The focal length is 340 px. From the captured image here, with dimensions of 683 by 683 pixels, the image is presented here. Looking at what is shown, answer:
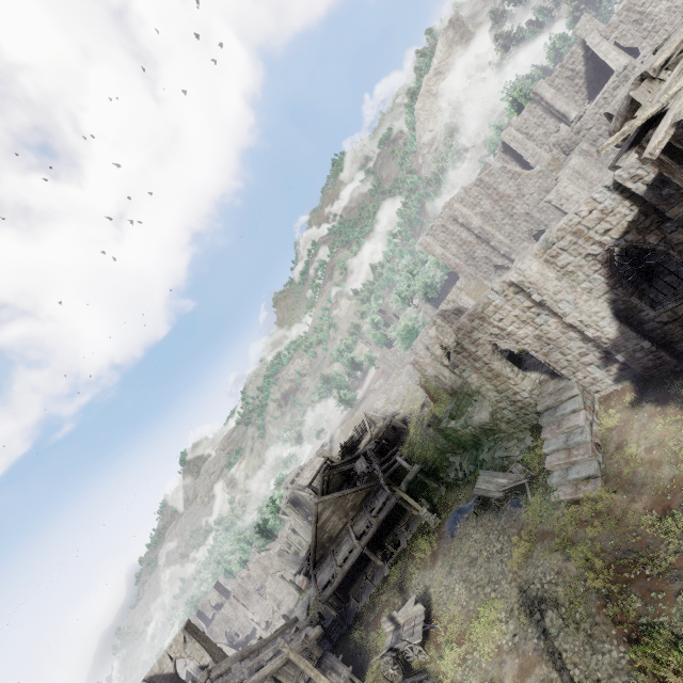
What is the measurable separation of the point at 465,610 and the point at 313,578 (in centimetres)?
1395

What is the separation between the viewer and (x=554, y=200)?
21.1 meters

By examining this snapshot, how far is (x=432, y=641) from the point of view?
624 inches

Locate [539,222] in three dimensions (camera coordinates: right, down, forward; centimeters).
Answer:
(1824, -1096, 3147)

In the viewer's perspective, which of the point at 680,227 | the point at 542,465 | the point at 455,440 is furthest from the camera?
the point at 455,440

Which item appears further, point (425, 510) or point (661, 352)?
point (425, 510)

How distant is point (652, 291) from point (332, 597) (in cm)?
2807

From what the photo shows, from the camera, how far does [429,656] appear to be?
15.3 meters

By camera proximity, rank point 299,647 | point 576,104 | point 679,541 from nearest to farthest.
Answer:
point 679,541 < point 299,647 < point 576,104

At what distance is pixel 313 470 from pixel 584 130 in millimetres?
58171

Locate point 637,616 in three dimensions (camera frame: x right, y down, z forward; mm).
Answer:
(8442, 7833, 9734)

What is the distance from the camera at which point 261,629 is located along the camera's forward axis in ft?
182

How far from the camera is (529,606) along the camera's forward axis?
42.1ft

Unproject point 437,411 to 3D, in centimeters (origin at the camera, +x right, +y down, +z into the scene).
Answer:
(970, 710, 3469)

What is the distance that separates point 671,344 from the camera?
1366 cm

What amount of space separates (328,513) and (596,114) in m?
36.4

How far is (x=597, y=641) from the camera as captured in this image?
10.2 m

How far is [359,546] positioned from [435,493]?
6757 millimetres

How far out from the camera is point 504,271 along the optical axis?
36.3m

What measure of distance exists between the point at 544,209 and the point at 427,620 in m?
32.3

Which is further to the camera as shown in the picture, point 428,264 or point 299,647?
point 428,264

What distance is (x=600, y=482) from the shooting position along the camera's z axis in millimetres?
13898
